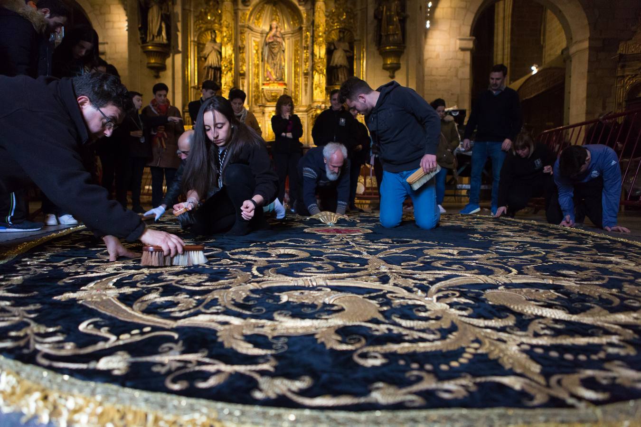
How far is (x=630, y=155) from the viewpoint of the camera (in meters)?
6.34

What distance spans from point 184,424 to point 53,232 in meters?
3.49

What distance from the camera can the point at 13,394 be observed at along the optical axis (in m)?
1.01

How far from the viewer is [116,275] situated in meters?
2.05

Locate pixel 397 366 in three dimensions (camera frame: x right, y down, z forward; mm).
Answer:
(195, 387, 1105)

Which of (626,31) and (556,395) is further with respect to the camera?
(626,31)

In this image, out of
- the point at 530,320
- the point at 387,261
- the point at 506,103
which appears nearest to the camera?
the point at 530,320

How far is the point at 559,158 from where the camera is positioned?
436cm

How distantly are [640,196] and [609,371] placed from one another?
5.77m

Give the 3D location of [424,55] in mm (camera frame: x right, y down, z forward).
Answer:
(2615, -3962, 10984)

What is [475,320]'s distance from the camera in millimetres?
1444

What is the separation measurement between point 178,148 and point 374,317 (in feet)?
15.7

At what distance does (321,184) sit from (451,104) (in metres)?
7.30

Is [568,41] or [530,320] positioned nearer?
[530,320]

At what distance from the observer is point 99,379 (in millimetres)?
1026

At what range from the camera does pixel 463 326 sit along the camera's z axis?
4.54 ft

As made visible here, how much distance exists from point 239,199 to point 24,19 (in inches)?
90.7

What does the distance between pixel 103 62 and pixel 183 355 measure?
479 cm

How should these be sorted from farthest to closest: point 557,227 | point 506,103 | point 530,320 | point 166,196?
1. point 506,103
2. point 557,227
3. point 166,196
4. point 530,320

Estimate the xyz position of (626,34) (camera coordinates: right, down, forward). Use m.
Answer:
(7.47, -4.36, 10.66)

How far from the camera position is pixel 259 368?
1.09 metres

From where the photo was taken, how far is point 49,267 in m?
2.27

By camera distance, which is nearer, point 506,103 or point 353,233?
point 353,233
